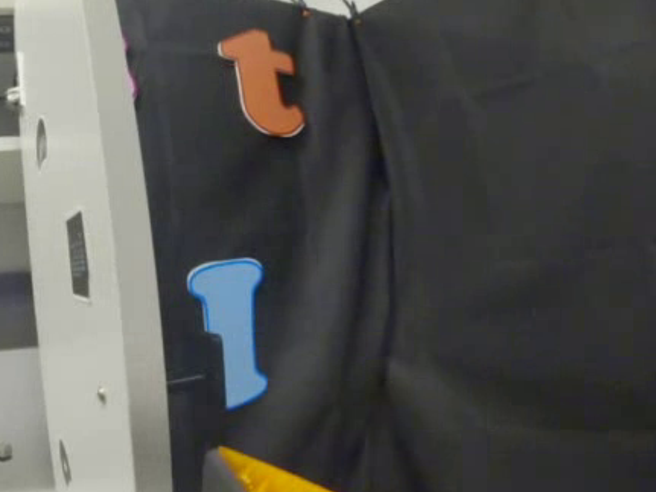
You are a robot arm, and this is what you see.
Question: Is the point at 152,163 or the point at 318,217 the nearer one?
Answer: the point at 152,163

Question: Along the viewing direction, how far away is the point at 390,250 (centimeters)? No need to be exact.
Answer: 114 centimetres

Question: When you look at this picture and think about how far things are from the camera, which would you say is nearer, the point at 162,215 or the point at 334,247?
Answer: the point at 162,215

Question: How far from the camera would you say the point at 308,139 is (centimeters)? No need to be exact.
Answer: 107 centimetres

